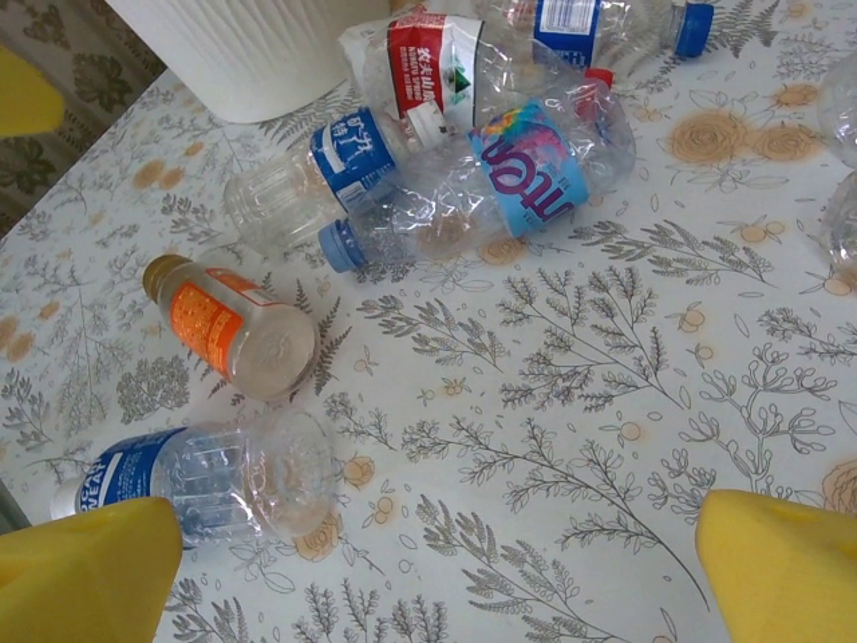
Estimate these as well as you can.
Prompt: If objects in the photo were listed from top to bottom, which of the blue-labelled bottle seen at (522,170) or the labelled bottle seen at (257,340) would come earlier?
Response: the blue-labelled bottle

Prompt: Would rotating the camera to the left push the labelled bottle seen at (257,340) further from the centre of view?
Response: no

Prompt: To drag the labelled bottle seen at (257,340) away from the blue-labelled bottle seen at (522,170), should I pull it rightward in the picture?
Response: no

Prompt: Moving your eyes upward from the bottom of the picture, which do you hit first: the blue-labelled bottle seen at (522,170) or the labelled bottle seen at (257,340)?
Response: the labelled bottle

